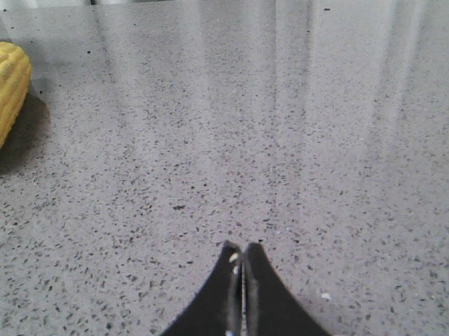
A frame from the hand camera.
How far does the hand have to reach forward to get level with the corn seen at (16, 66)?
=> 19.4 cm
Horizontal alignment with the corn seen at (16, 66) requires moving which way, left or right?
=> left
